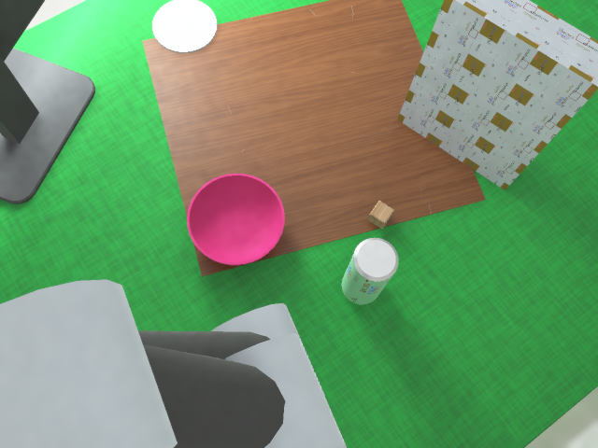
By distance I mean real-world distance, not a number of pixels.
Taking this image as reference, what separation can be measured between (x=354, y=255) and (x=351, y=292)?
0.091 meters

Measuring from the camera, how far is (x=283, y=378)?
46.2 centimetres

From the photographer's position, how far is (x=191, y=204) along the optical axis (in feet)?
2.710

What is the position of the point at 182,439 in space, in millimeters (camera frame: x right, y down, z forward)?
(-70, 130, 375)

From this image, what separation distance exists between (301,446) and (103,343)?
7.27 inches

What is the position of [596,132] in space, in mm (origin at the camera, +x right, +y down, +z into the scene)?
(451, -139, 941)

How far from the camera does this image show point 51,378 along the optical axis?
30.7 centimetres

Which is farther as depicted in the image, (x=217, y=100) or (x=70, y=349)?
(x=217, y=100)

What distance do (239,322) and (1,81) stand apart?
0.471 metres

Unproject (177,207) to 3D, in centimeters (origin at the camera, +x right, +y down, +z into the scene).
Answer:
(-17.1, -2.3, 87.1)

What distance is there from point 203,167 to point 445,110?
13.65 inches

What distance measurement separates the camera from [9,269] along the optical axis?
0.831 meters

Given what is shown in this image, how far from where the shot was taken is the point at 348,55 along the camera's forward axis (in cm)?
96.6

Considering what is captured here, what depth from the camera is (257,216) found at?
0.866m

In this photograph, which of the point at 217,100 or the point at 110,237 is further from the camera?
the point at 217,100

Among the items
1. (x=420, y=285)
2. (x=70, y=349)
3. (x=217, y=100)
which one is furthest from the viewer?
(x=217, y=100)

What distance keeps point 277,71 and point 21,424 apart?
2.413 ft

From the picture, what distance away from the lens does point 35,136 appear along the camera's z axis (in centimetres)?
88.7

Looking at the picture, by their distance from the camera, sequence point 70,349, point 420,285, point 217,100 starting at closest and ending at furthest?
1. point 70,349
2. point 420,285
3. point 217,100

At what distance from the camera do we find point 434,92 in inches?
32.39

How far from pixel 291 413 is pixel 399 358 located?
1.277 feet

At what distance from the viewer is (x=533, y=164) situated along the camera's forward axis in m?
0.918
